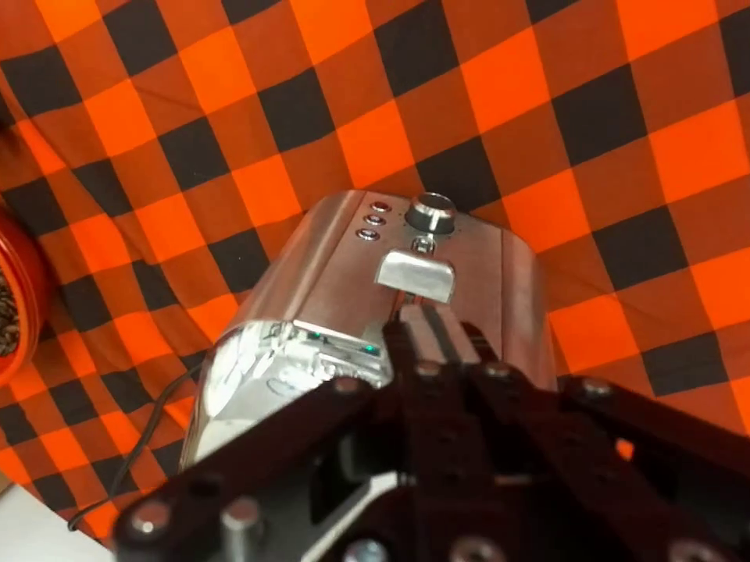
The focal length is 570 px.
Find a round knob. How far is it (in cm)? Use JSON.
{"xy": [432, 208], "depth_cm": 30.2}
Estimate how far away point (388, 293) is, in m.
0.247
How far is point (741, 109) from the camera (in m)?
0.295
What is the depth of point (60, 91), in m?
0.391
